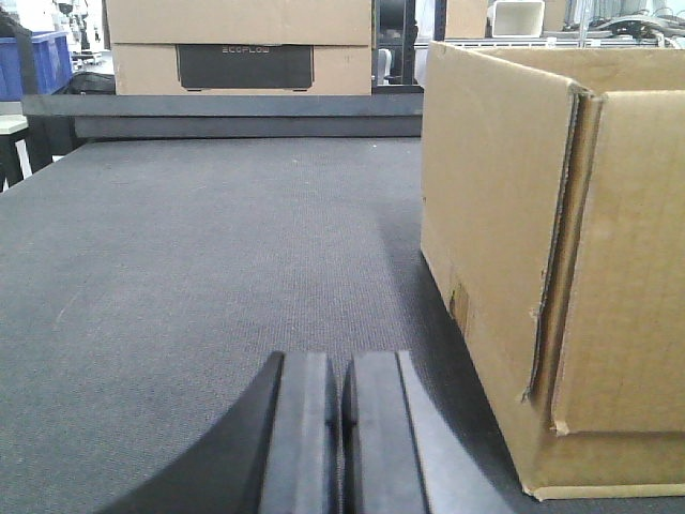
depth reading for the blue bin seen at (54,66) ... 163.2cm
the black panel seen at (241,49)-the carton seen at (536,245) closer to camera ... the carton
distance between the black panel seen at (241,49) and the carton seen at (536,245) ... 86.0cm
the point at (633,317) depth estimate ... 21.3cm
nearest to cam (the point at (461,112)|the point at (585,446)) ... the point at (585,446)
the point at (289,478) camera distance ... 6.8cm
